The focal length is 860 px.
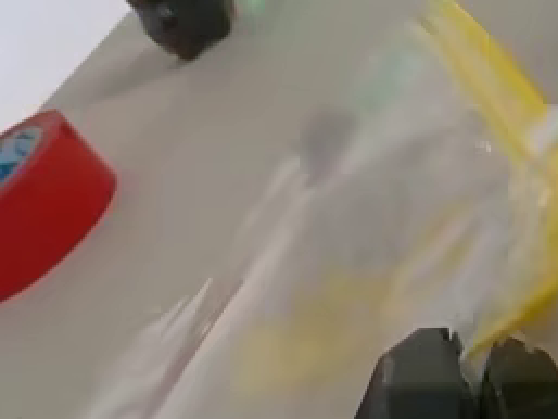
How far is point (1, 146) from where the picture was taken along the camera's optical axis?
0.507 meters

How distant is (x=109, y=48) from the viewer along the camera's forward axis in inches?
28.57

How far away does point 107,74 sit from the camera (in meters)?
0.673

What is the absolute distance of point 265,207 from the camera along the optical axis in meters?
0.354

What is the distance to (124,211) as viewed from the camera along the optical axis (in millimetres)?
456

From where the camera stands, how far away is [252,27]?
56.0 centimetres

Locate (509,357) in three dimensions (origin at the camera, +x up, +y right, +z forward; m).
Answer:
(-0.015, 0.023, 0.082)

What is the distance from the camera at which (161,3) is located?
0.557 m

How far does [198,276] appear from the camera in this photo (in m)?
0.346

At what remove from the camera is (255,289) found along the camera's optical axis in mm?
302
